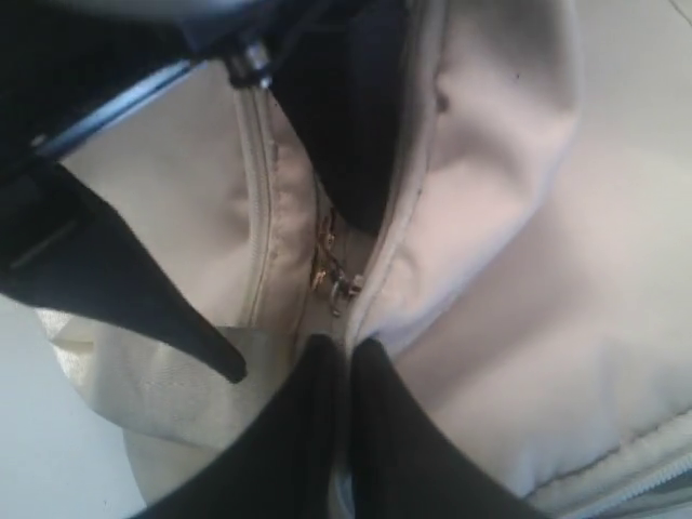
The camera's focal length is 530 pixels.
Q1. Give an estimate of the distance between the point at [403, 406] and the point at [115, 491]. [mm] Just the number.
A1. 256

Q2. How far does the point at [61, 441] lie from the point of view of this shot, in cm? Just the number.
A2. 28

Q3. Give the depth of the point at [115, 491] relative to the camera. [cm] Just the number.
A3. 28

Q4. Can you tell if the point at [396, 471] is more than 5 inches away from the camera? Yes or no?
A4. No.

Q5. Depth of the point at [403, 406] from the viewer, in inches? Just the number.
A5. 3

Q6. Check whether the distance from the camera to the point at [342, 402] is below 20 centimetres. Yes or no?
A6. Yes.

